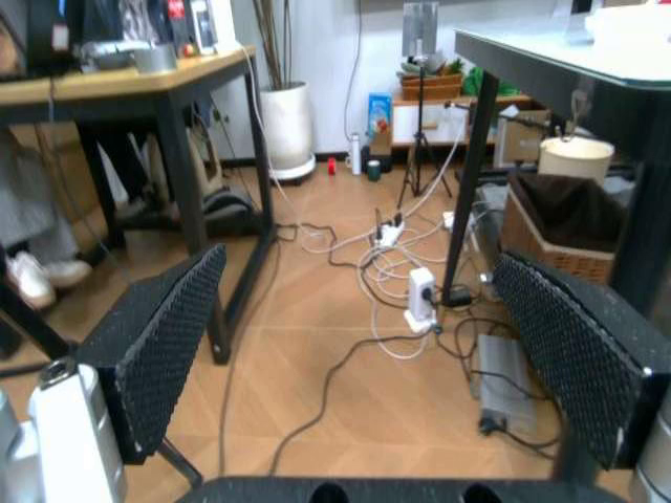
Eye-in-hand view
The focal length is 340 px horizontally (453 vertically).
State how much farther from the camera the spot at <593, 214> is than the spot at <161, 102>. Use centimeters. Tell me briefly.
33.1cm farther.
Between the spot at <624, 421> and the spot at <161, 102>, what's the distance? Use centimeters. Tell me briefly.
Close to 102.1cm.
Say the depth of the spot at <521, 126>. Use centimeters. Tell me briefly.
Close to 195.7cm.
Kindly provide the distance between the spot at <285, 324> and the spot at <548, 75>. Use centimeters. Tell me briefly.
My estimate is 112.0cm.
Please report the distance between the lens and the spot at <285, 324>. Use centimeters. Tell me briefly.
The spot at <285, 324> sits about 133.9cm away.
What's the distance from my viewpoint to the spot at <624, 421>? Use centimeters. Tell me briefly.
6.9cm, roughly.
Okay, the spot at <548, 75> versus the spot at <479, 336>: which one's closer to the camera? Tell me briefly.
The spot at <548, 75> is closer.
